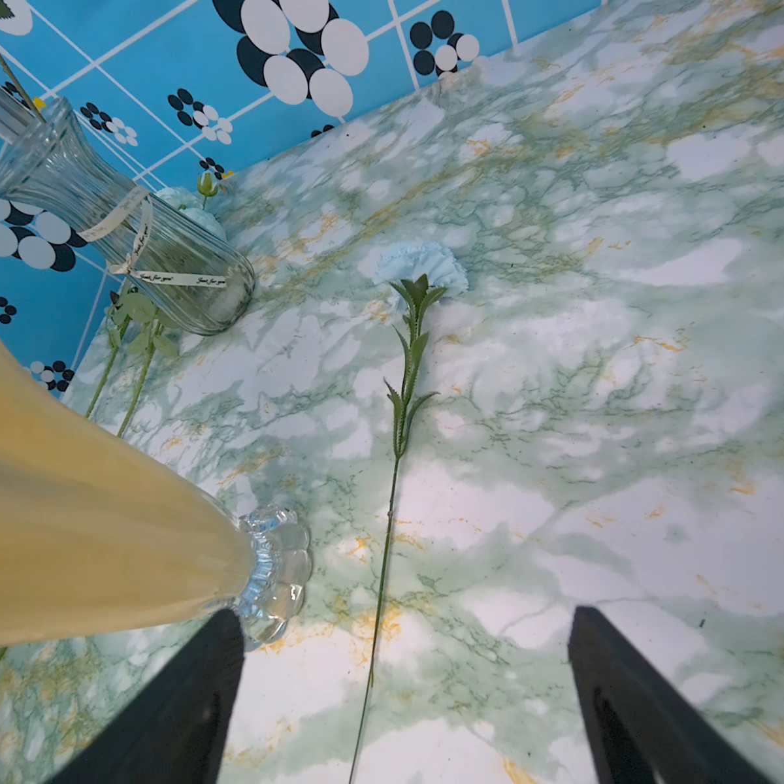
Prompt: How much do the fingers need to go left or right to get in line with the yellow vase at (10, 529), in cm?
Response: Left by 14.1 cm

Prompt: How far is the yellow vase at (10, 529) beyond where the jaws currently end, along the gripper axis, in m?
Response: About 0.056 m

